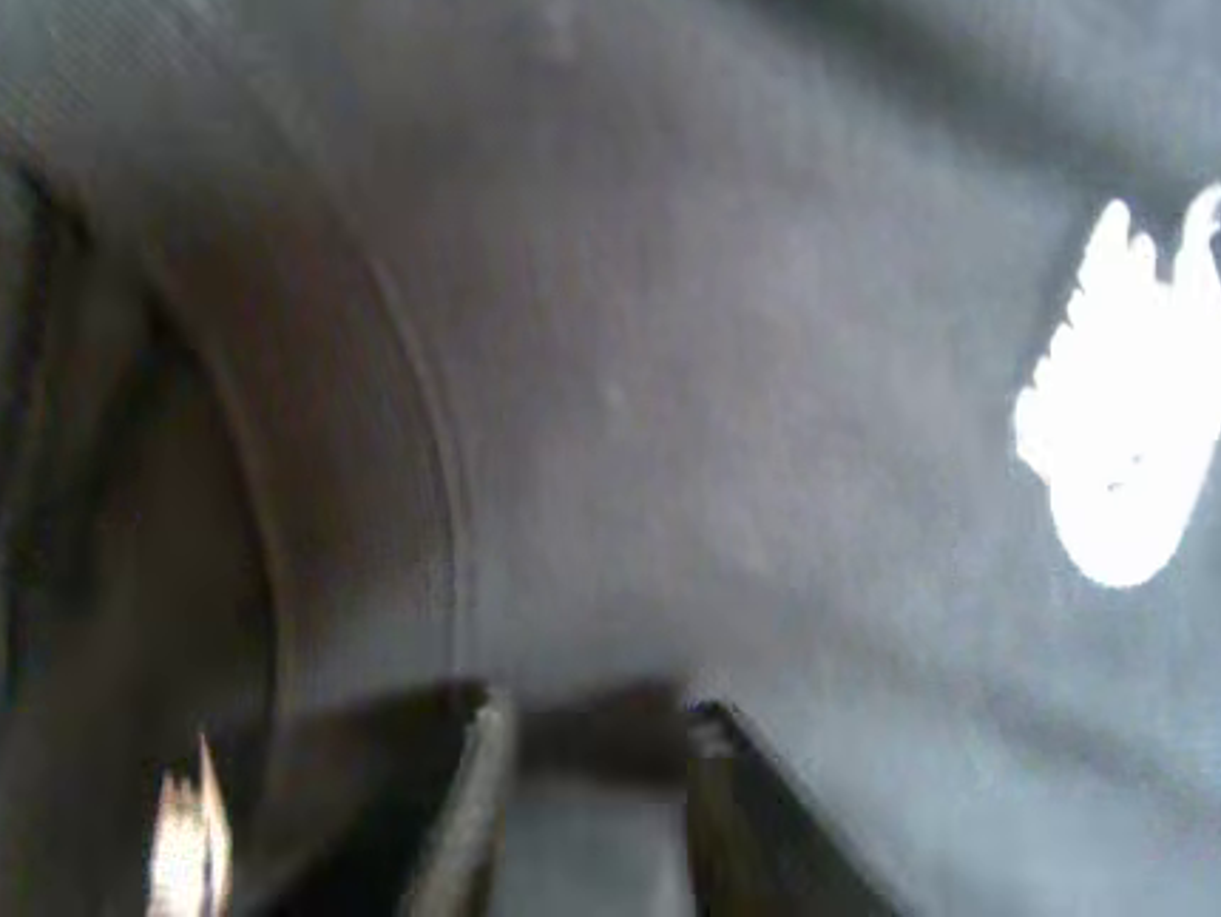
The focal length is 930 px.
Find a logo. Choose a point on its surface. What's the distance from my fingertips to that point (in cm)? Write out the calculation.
Where the fingertips would meet: at (589, 734), depth ≈ 9.5 cm
Logo: at (1128, 393), depth ≈ 11.4 cm
Ahead = object depth - fingertip depth = 11.4 - 9.5 = 1.9 cm
Right of the fingertips ≈ 6.7 cm
Down from the fingertips ≈ -3.6 cm
Straight-line distance = √(ahead² + right² + down²) = √(1.9² + 6.7² + (-3.6)²) = 7.8 cm
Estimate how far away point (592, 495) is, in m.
0.102
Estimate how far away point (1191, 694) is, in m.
0.122
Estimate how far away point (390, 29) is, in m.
0.092
